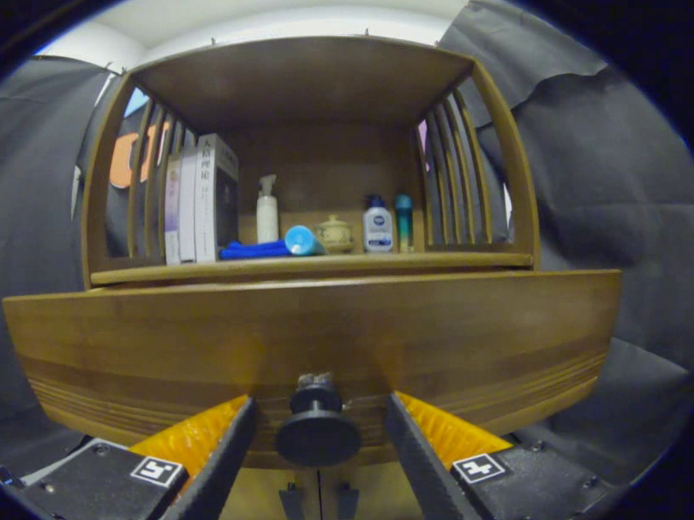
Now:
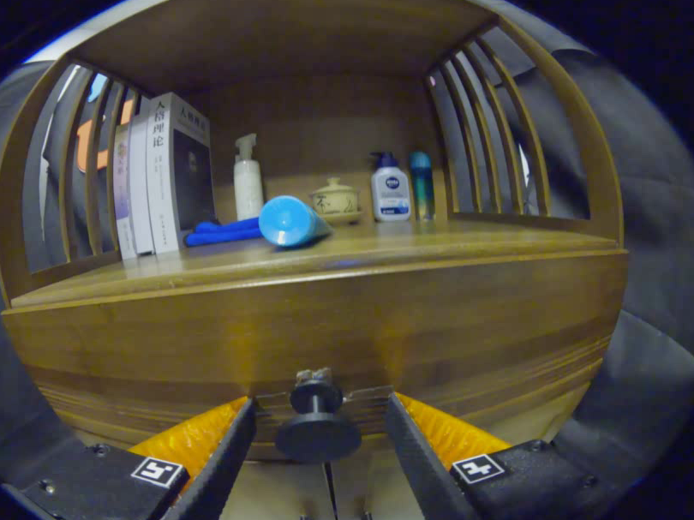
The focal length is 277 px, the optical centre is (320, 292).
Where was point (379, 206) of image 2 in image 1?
[368, 239]
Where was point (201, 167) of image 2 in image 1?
[232, 198]
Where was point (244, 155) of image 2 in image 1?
[266, 191]
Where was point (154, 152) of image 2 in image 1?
[202, 182]
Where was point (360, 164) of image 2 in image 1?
[355, 204]
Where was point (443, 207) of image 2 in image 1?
[421, 241]
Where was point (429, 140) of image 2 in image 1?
[413, 184]
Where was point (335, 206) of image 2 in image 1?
[333, 237]
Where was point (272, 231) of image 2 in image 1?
[292, 247]
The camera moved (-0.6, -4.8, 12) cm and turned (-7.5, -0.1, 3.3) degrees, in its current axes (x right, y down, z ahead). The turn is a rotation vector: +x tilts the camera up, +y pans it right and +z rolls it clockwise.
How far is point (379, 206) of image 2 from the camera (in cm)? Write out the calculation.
Match in image 1: (368, 239)
Lens distortion: too large to triangulate
Estimated depth ≈ 41.8 cm
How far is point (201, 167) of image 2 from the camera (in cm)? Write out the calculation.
Match in image 1: (232, 198)
Lens distortion: too large to triangulate
Estimated depth ≈ 37.5 cm
